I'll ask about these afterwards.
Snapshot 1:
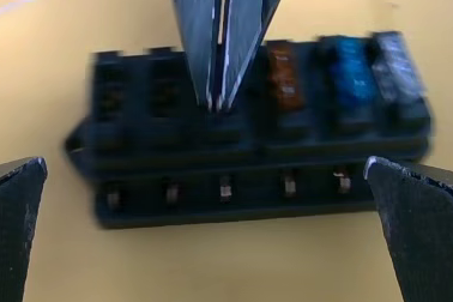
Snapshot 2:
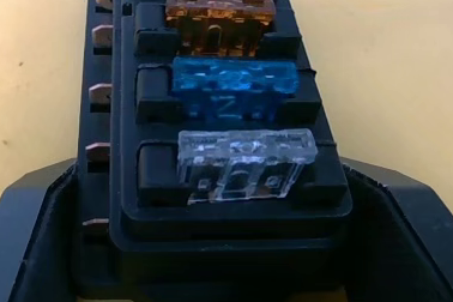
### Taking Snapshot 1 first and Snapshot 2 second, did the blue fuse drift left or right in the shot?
left

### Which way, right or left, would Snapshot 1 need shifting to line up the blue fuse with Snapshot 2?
left

